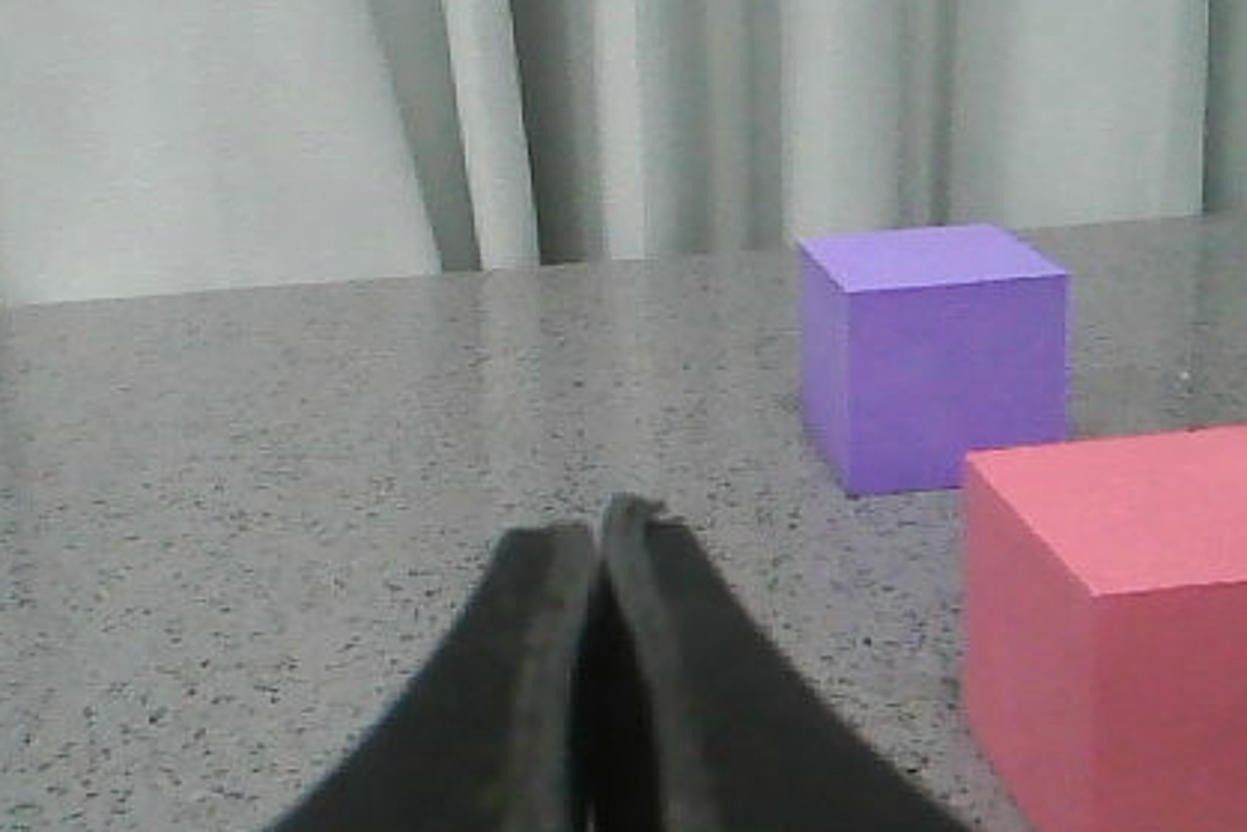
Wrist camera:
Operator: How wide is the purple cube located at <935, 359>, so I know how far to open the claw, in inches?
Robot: 3.0 inches
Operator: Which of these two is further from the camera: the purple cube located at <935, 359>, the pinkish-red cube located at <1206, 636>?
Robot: the purple cube
